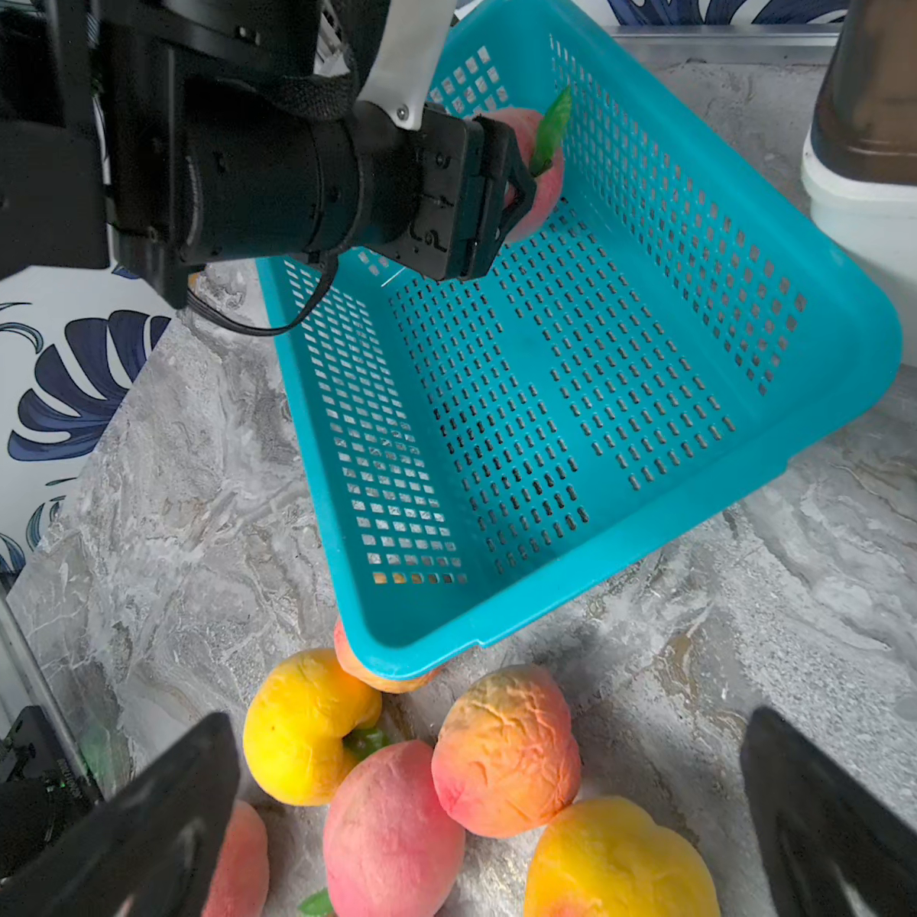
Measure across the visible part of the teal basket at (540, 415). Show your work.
Actual span ≈ 26.3 cm
Opposite edges: (326, 553), (730, 149)
Span in the image = √((730 − 326)² + (553 − 149)²) = 571 px
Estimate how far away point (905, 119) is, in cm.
16.0
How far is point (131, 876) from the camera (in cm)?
6.8
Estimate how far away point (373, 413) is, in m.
0.352
